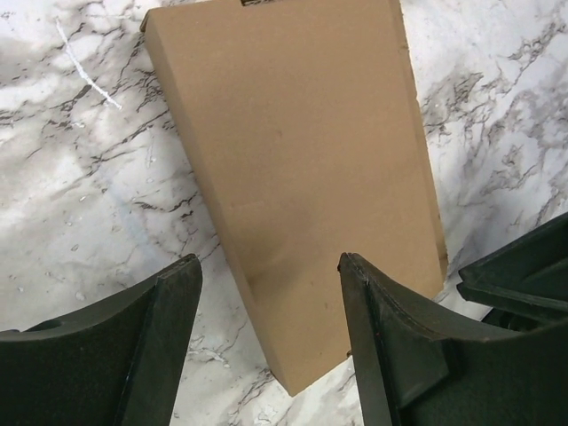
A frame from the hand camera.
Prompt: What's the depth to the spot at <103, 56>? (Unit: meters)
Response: I'd estimate 0.158 meters.

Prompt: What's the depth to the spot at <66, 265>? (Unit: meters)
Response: I'd estimate 0.160 meters.

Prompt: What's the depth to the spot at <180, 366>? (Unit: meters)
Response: I'd estimate 0.119 meters.

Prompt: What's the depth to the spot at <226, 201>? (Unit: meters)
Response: I'd estimate 0.160 meters.

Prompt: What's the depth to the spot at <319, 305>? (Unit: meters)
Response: I'd estimate 0.193 meters.

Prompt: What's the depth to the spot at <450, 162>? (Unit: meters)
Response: I'd estimate 0.281 meters.

